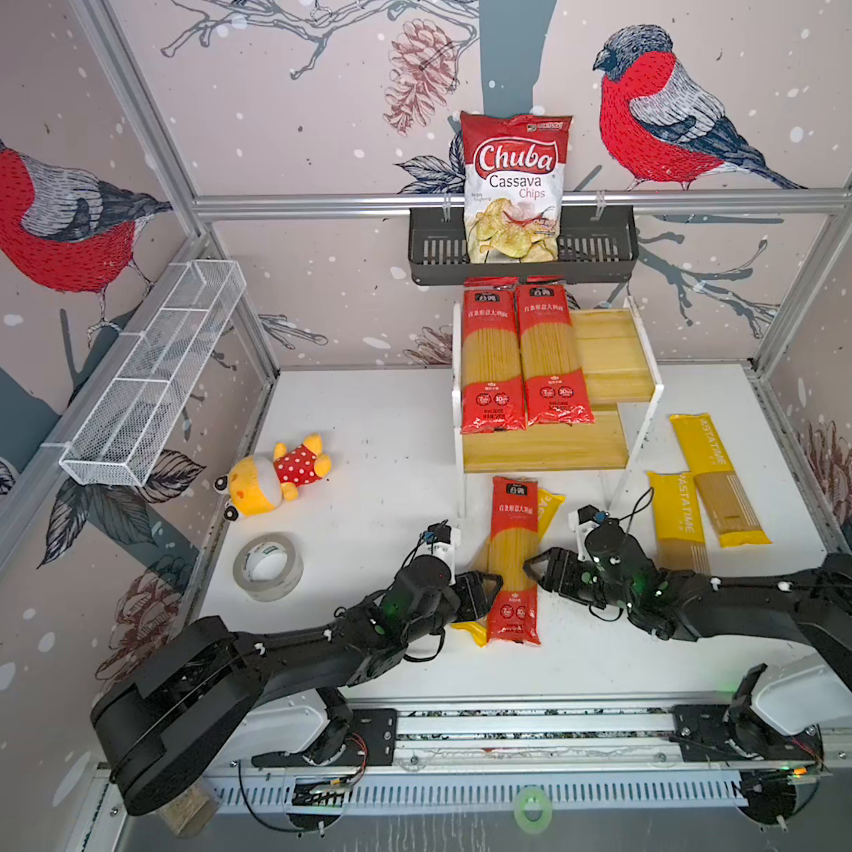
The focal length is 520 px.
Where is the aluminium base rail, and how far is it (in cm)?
(345, 755), 73.0 cm
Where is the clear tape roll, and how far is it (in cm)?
(269, 565), 91.1 cm
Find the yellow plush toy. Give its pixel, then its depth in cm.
(254, 483), 94.5 cm
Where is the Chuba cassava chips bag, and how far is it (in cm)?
(515, 165), 85.4 cm
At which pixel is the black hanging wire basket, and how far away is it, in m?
(597, 244), 0.963 m
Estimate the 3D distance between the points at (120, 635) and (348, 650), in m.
0.43
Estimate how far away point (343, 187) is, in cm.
96.2
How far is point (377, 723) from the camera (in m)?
0.75
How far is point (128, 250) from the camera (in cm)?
82.2
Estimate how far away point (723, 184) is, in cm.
95.4
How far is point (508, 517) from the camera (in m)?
0.92
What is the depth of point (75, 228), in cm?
71.8
